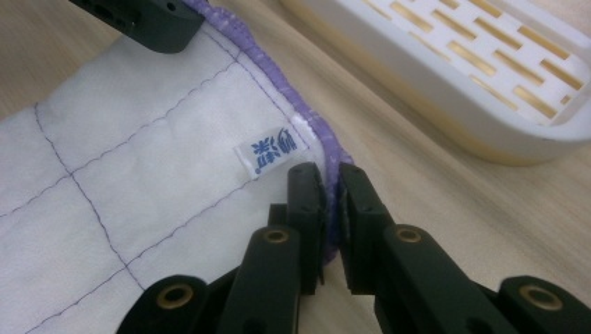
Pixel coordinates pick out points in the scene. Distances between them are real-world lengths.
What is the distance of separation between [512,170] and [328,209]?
0.084 meters

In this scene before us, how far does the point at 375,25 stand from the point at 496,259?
0.100m

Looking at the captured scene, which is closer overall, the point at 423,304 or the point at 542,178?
the point at 423,304

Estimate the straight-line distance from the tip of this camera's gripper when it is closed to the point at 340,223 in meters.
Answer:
0.026

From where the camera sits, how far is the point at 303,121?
0.104 meters

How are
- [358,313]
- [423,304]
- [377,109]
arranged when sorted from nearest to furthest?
[423,304], [358,313], [377,109]

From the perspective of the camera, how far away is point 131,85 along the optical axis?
0.128m

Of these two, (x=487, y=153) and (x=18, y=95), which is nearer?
(x=487, y=153)

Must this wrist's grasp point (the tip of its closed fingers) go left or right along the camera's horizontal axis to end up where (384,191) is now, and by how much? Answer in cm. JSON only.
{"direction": "right", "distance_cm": 2.7}

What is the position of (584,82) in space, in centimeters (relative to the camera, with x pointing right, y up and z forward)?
(11.4, 3.3, 11.8)

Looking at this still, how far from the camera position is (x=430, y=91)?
0.381 feet

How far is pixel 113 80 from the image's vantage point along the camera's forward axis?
13.2 cm

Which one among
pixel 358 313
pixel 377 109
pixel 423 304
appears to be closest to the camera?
pixel 423 304

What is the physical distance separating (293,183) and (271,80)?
0.145 feet

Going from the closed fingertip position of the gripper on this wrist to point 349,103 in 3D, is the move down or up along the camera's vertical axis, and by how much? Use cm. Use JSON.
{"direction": "up", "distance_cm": 3.7}

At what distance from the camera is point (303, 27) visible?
14.9cm

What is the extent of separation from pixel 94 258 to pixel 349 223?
0.104 m

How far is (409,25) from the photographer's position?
0.432ft

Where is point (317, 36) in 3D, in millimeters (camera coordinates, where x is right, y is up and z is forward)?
(11, 64, 147)

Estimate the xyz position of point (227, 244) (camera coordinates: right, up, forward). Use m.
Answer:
(-0.022, -0.025, 0.099)

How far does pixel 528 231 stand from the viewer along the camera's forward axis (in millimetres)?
113

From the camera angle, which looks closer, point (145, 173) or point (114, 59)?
point (145, 173)

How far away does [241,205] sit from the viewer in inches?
4.02

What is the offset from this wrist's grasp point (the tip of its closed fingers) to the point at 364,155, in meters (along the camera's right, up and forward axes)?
(0.020, 0.014, 0.014)

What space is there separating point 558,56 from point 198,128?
0.484 feet

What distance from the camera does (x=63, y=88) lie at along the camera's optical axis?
0.474 ft

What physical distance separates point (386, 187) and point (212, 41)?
3.40 inches
